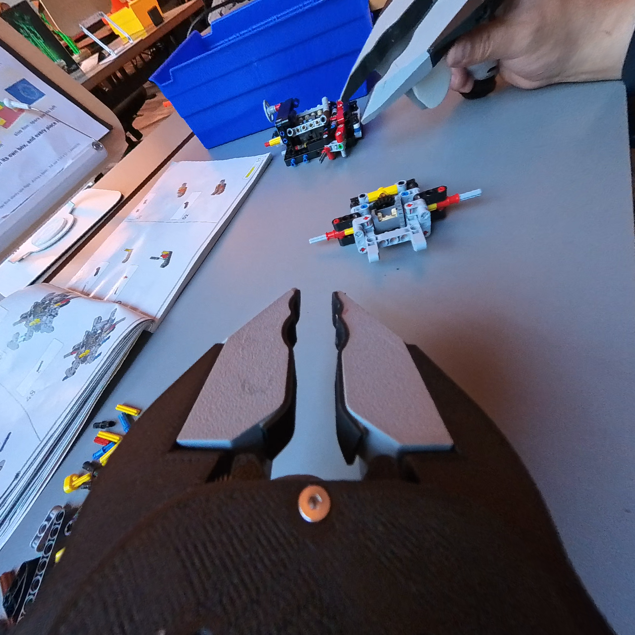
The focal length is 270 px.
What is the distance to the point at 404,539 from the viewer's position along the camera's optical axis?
45 millimetres

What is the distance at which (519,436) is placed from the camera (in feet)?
0.43

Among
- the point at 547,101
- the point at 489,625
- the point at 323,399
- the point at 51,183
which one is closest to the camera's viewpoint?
the point at 489,625

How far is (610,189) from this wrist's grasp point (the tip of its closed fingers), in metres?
0.22

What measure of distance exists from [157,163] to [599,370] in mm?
635

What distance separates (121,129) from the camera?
0.41 m

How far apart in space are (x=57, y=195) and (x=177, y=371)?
0.32 meters

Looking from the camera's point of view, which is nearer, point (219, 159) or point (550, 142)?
point (550, 142)

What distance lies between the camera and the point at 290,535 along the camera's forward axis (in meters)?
0.05

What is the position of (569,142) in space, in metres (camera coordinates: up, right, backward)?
(0.143, 0.205, -0.217)

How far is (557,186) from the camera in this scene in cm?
19.9

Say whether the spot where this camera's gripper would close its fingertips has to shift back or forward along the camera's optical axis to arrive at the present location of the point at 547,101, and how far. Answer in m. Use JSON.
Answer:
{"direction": "forward", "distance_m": 0.098}

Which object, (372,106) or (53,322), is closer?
(372,106)

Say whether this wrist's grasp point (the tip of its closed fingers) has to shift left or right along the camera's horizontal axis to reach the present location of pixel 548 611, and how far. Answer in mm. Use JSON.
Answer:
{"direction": "right", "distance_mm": 34}

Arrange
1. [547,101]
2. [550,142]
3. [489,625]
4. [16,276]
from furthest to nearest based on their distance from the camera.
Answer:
[16,276] > [547,101] > [550,142] > [489,625]

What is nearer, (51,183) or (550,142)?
(550,142)

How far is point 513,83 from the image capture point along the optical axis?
0.27m

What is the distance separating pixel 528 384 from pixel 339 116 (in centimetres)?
31.9

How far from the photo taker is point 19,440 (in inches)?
8.67

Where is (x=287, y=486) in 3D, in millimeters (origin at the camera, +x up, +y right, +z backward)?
(-33, -6, -52)

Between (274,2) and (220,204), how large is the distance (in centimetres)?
38.3

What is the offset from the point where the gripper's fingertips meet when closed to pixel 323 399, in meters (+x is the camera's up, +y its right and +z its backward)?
(-0.067, 0.004, -0.019)

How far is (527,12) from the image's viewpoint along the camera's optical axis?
0.21m

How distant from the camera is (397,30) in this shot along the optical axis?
23.1cm

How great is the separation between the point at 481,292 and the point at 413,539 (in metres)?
0.17

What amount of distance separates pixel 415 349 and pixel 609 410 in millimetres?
114

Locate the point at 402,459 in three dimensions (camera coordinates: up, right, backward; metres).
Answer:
(-0.033, 0.020, -0.063)
